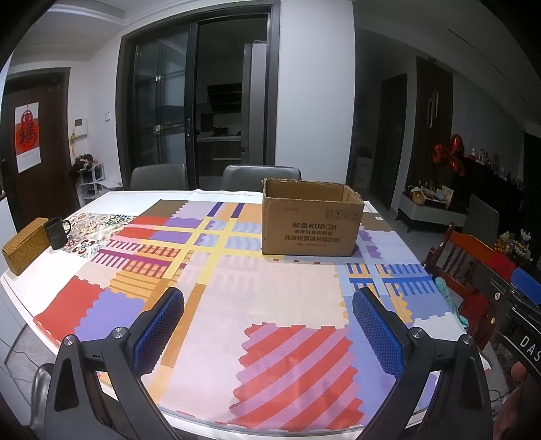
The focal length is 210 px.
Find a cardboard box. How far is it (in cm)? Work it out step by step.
Position in the image: (311, 223)
Edge pixels: (261, 216), (361, 219)
Size in the image = √((361 - 261)² + (219 - 216)²) = 100 px
Real size ≈ 22.9 cm
Distance from the camera = focal length · real size / size in the image = 210 · 22.9 / 100 = 48.1 cm
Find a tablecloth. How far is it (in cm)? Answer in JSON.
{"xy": [277, 305], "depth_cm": 37.0}
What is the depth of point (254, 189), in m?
0.940
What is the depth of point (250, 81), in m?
1.456
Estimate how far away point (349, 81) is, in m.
1.189
